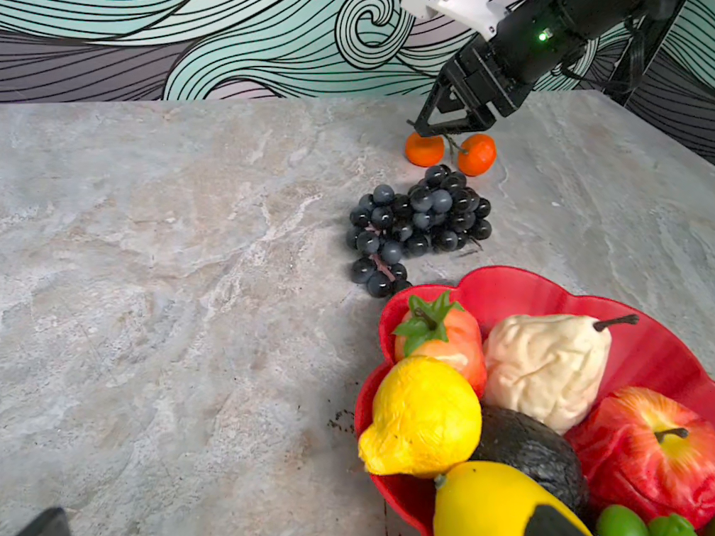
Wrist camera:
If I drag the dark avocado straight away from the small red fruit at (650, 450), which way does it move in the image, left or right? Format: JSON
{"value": "left"}

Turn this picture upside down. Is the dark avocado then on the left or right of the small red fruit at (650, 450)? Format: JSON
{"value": "right"}

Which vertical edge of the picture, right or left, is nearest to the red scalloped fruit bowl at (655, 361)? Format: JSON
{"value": "right"}

